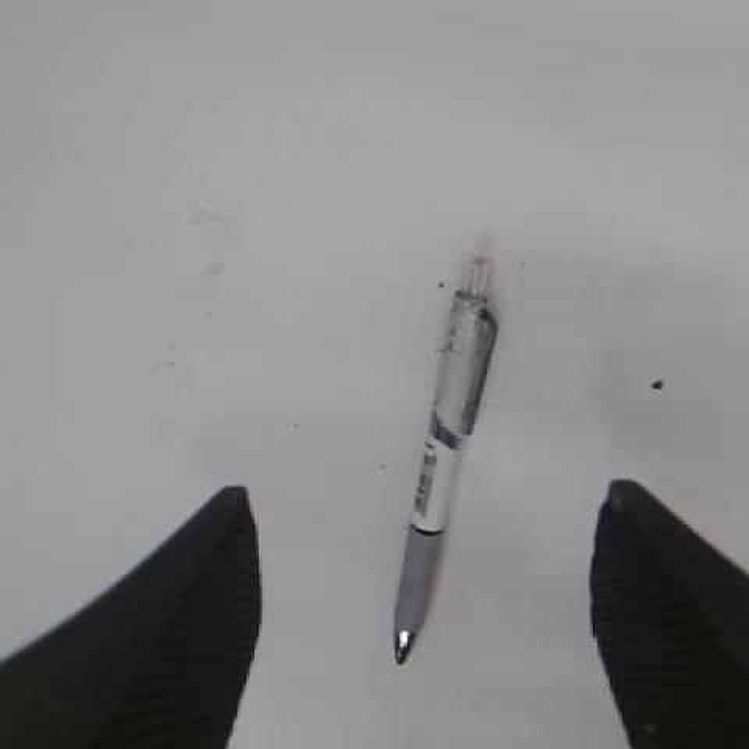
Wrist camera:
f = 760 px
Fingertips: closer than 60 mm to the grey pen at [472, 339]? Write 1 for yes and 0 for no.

0

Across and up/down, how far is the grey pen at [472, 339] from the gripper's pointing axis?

right 19 mm, then down 27 mm

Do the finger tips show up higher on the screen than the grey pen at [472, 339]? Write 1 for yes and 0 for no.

0

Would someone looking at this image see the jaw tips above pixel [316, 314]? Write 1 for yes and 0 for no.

0

